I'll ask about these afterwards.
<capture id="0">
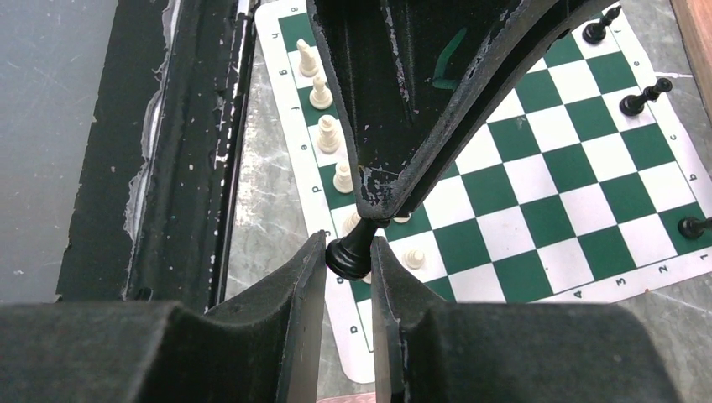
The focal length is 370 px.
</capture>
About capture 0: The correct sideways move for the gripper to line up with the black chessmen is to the right.
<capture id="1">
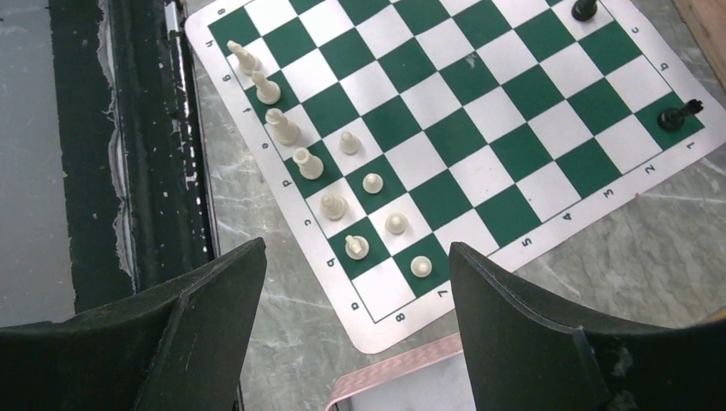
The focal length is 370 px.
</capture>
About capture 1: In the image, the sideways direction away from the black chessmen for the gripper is left.
